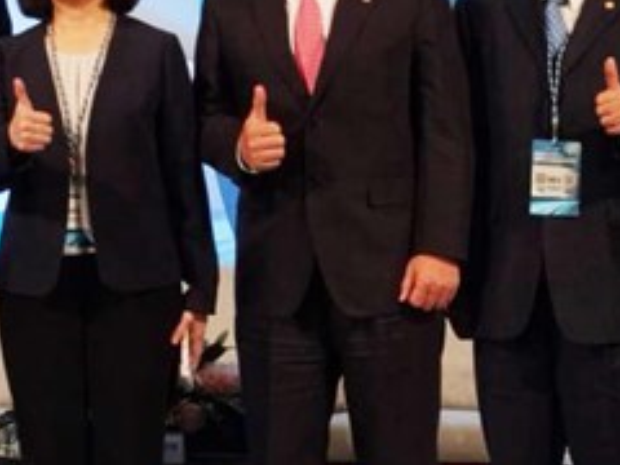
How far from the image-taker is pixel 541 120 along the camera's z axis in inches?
138

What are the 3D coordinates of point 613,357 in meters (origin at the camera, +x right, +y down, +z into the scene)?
(0.54, 0.22, 3.47)

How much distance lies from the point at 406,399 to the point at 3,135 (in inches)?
33.9

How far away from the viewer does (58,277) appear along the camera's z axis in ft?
11.2

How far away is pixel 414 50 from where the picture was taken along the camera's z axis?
348cm

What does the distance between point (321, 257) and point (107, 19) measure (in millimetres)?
603

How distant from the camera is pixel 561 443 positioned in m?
3.59

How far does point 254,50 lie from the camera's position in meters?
3.51

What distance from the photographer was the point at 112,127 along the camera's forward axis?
11.3 feet

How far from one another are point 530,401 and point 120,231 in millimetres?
808

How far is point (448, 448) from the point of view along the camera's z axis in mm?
5149

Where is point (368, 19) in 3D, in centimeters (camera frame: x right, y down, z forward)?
(10, -38, 347)

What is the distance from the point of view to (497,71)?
356cm

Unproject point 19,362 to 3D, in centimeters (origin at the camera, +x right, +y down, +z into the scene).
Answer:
(-53, 24, 348)

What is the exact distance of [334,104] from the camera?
3.44 metres
